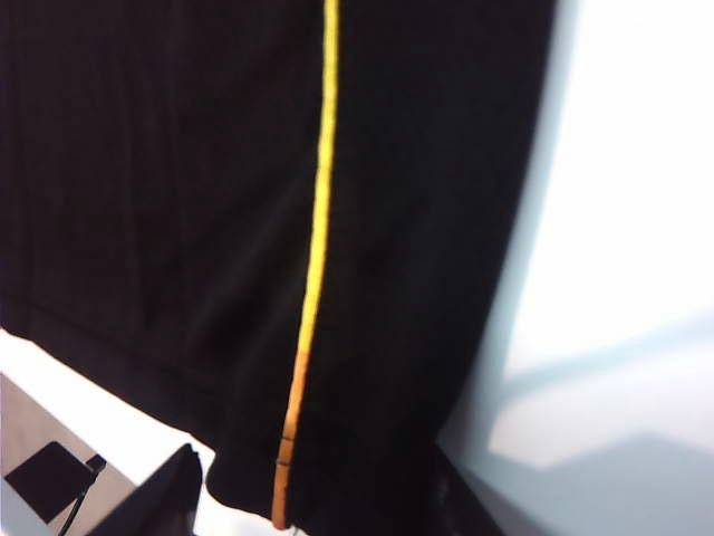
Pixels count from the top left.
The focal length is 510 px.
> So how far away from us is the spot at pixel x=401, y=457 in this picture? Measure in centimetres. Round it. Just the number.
11
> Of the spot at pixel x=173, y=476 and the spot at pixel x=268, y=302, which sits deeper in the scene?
spot at pixel x=268, y=302
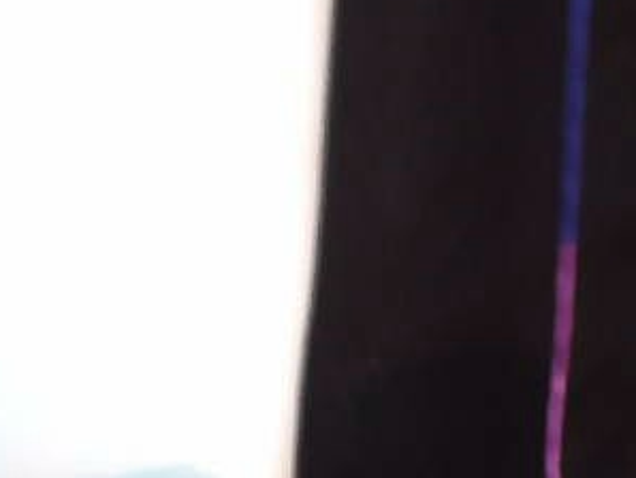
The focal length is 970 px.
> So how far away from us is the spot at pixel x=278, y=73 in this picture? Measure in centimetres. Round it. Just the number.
11
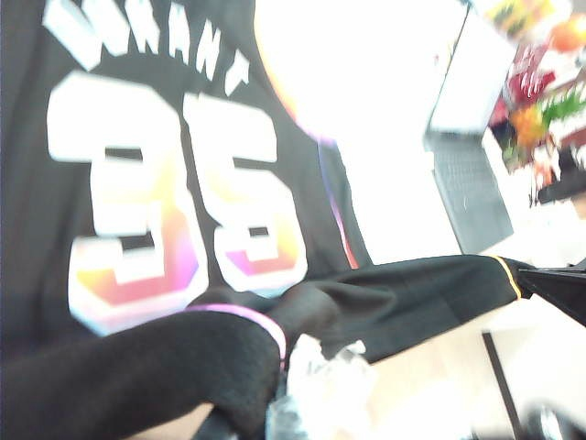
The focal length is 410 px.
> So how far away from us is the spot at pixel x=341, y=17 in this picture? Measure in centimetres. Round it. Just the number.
63
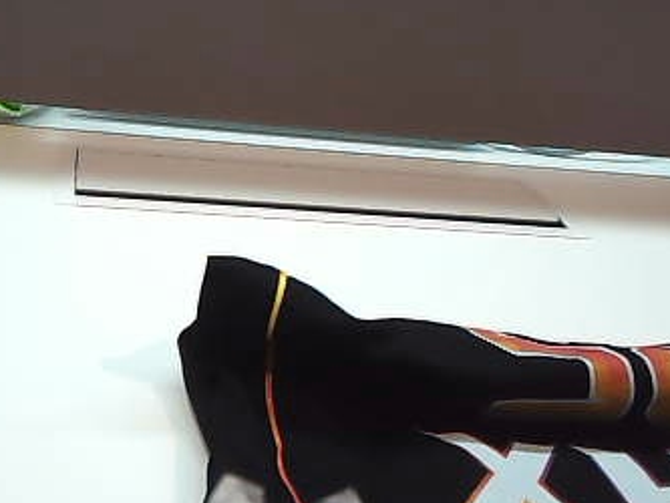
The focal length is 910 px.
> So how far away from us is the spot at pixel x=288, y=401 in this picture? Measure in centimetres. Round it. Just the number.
43
